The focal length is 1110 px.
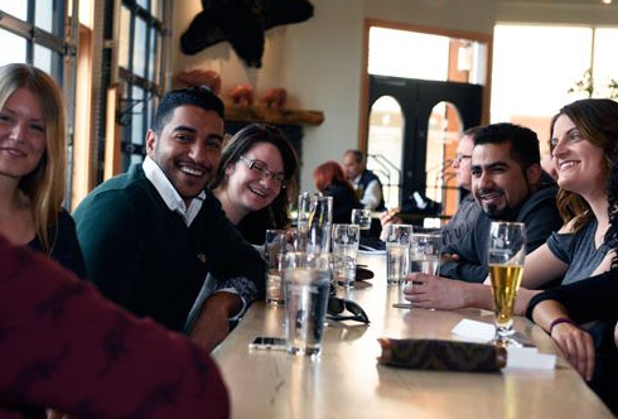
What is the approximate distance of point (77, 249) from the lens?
2.59 m

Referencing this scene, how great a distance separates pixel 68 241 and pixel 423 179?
10312mm

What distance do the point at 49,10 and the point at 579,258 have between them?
4568mm

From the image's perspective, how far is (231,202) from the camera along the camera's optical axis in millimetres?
4022

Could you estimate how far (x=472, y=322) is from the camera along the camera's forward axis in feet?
6.96

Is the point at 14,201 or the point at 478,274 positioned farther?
the point at 478,274

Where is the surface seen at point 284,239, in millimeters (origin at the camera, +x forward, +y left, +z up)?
(2690, 60, -72)

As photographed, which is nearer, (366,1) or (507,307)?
(507,307)

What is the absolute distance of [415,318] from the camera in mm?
2277

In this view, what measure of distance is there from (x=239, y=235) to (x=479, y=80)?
1016cm

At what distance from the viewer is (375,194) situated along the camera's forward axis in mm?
10284

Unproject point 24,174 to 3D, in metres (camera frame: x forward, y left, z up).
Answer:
(2.57, 0.66, 0.08)

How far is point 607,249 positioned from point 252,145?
1537 mm

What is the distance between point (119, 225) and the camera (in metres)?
2.77

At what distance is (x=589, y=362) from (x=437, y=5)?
10965mm

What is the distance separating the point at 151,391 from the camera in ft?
3.49

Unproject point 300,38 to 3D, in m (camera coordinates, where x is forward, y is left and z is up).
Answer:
(11.85, 0.09, 1.82)

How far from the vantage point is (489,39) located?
13.0 m

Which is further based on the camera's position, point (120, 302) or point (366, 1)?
point (366, 1)

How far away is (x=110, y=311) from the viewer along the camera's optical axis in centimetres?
107

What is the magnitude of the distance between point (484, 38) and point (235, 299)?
10.7 meters

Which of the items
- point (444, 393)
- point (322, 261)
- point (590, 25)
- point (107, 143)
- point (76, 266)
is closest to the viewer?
point (444, 393)

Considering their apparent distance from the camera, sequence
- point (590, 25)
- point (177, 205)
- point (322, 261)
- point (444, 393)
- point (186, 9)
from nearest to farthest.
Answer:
1. point (444, 393)
2. point (322, 261)
3. point (177, 205)
4. point (186, 9)
5. point (590, 25)
